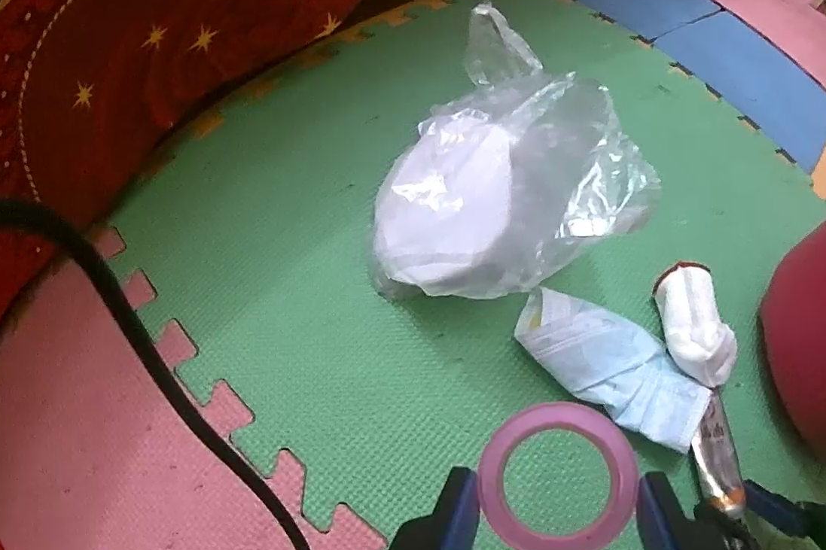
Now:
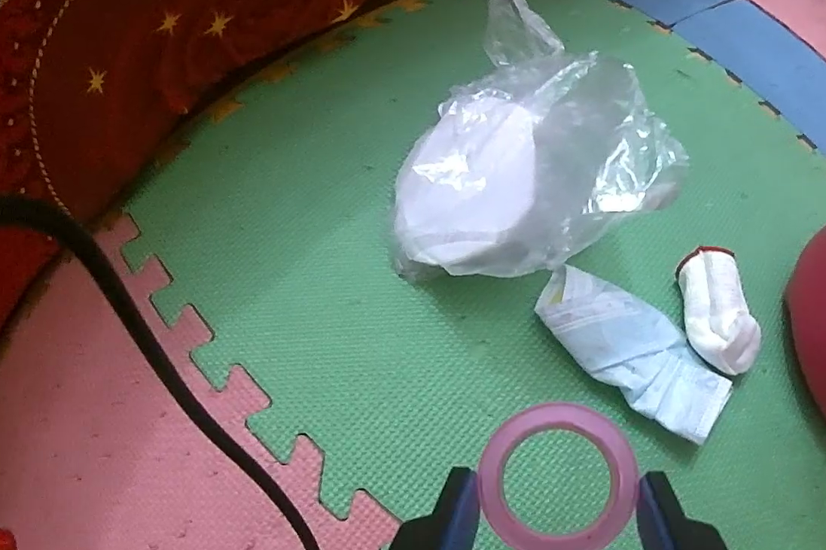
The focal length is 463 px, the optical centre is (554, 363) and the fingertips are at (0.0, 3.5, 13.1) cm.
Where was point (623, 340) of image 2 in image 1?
[603, 358]
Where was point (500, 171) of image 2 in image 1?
[477, 192]
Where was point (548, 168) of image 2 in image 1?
[524, 190]
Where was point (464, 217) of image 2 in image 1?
[441, 238]
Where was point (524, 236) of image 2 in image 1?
[499, 258]
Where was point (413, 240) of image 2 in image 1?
[391, 260]
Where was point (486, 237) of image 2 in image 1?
[462, 258]
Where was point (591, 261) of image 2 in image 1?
[566, 281]
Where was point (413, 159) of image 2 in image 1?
[392, 179]
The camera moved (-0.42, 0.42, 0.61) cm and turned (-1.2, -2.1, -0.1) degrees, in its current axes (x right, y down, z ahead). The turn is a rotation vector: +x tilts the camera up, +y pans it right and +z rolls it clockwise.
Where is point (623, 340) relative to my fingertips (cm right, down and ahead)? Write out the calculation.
Same point in image 1: (603, 358)
Lens distortion: small
Corrected for the turn = (603, 358) rotated by (1.2, 2.1, 0.1) degrees = (620, 348)
Disparity in y = 348 - 340 = 8 px, too small to triangulate
Depth ≈ 26.4 cm
Right of the camera = (x - centre x) × depth / focal length = (623 - 554) × 26.4 / 463 = 3.9 cm
Down from the camera = (y - centre y) × depth / focal length = (340 - 363) × 26.4 / 463 = -1.3 cm
Offset = (right, down, depth) - fingertips = (3.9, -1.3, 26.4) - (0.0, 3.5, 13.1) = (3.9, -4.8, 13.3) cm
Would closing now pinch that exact spot? no
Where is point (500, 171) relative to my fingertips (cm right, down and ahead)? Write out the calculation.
Same point in image 1: (477, 192)
Lens distortion: too large to triangulate
Depth ≈ 21.7 cm
Right of the camera ≈ -2.7 cm
Down from the camera ≈ -9.7 cm
Offset = (right, down, depth) - fingertips = (-2.7, -9.7, 21.7) - (0.0, 3.5, 13.1) = (-2.7, -13.2, 8.6) cm
Would closing now pinch that exact spot? no
